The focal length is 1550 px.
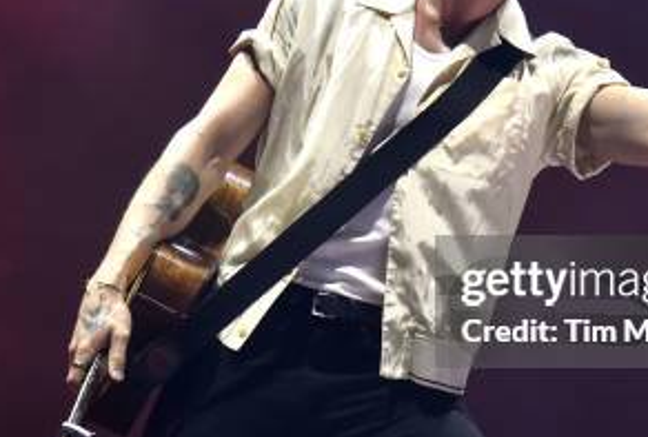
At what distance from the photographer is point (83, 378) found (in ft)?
9.15

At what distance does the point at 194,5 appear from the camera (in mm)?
6665

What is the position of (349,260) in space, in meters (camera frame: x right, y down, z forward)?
(0.05, 0.08, 2.85)

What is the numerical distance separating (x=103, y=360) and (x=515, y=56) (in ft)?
3.26

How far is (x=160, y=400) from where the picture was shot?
9.22 ft

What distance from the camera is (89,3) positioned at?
677 cm

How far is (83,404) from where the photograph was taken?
111 inches

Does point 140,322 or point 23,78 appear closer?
point 140,322

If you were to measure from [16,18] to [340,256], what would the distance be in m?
4.25

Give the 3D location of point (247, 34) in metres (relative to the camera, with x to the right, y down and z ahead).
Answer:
(-0.15, -0.35, 2.97)

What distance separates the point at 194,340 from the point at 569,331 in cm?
324

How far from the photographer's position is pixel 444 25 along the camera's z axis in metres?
3.10

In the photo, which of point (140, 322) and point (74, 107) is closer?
point (140, 322)

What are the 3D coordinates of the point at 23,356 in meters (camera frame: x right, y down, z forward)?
(-1.32, 0.60, 6.83)

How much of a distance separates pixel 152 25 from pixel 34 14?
521 millimetres

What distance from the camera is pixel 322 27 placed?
3016 mm

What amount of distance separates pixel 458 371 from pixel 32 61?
4333 mm

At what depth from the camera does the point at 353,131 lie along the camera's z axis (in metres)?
2.96

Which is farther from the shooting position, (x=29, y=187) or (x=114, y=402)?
(x=29, y=187)

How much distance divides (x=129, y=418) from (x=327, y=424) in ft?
1.34

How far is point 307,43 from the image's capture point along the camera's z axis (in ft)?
9.87
